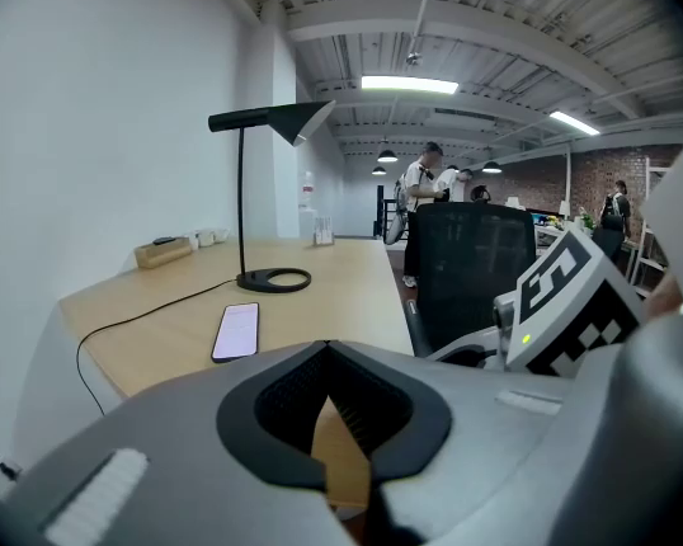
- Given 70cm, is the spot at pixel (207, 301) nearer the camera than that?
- yes
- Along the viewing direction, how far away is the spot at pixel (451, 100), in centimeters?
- Close to 234.3cm.
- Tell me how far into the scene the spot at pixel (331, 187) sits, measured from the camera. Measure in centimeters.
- Somewhere near 414.9cm.
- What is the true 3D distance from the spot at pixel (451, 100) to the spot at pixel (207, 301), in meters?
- approx 4.220m
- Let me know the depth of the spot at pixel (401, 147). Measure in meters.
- Somewhere near 4.203m.
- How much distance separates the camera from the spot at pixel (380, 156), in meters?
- Close to 4.045m.
